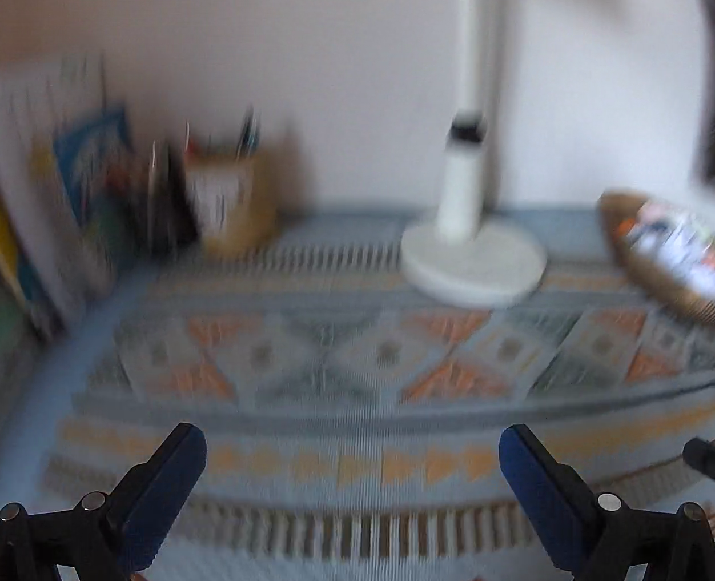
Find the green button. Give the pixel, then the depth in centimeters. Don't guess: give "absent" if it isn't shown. absent
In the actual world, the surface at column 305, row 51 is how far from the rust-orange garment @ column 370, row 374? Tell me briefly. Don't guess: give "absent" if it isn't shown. absent
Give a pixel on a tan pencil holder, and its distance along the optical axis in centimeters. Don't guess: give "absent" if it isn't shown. column 235, row 207, 35.0 centimeters
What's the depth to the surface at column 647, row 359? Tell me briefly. Around 25.0 centimeters.
